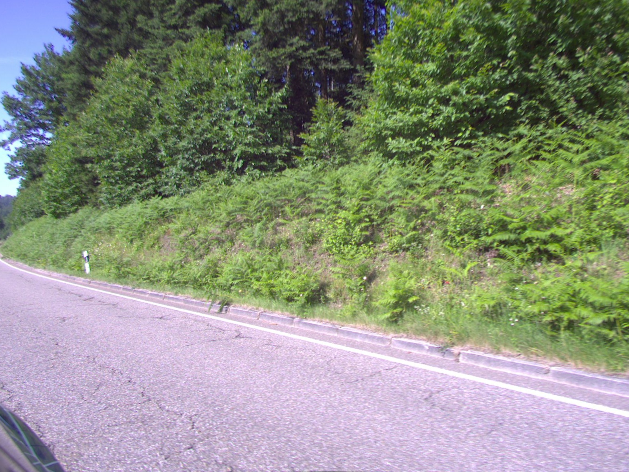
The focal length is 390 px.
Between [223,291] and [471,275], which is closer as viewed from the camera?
[471,275]

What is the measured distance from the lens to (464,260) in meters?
6.25

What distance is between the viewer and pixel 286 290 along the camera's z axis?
302 inches

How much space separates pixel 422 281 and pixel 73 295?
11.3 meters

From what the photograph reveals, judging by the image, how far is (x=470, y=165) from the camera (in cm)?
775

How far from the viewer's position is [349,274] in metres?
6.84

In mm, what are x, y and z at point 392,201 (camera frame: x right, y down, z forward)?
(1631, -711, 8159)

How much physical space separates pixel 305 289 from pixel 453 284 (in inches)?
104

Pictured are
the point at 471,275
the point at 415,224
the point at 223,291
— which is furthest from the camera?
the point at 223,291

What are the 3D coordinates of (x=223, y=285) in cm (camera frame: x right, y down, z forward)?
(-207, 111, 912)

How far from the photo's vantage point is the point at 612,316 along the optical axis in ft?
14.4

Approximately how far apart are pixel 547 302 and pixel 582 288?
0.43 meters

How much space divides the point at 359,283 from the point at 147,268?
30.6ft

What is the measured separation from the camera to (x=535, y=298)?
4976 mm

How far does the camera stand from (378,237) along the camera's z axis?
26.0ft

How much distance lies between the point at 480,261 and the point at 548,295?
1.33 m

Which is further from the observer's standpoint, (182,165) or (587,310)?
(182,165)

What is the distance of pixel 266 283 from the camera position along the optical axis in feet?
27.5

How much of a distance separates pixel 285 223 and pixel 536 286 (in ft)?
22.3

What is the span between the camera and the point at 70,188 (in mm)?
34419

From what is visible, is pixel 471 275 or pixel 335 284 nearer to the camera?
pixel 471 275

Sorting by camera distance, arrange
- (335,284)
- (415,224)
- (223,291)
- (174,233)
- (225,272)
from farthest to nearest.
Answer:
(174,233)
(225,272)
(223,291)
(335,284)
(415,224)

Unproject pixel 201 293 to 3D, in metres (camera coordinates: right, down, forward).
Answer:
(-2.81, 1.38, 9.88)
